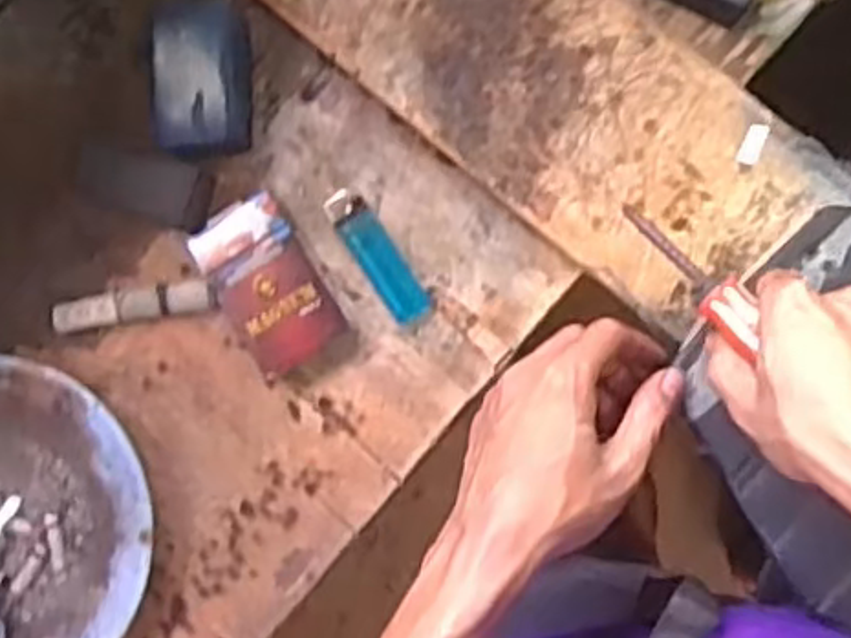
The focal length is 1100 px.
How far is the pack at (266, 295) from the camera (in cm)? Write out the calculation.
Edge pixels: (224, 210), (314, 370)
Actual size ≈ 10.4 cm
Apparent size = √((314 − 224)² + (370 − 210)²) = 184 px
Depth = focal length × actual size / apparent size = 1100 × 10.4 / 184 = 62.2 cm
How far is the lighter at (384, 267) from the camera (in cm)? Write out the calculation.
Edge pixels: (335, 193), (423, 321)
Actual size ≈ 8.8 cm
Apparent size = √((423 − 335)² + (321 − 193)²) = 155 px
Depth = focal length × actual size / apparent size = 1100 × 8.8 / 155 = 62.5 cm
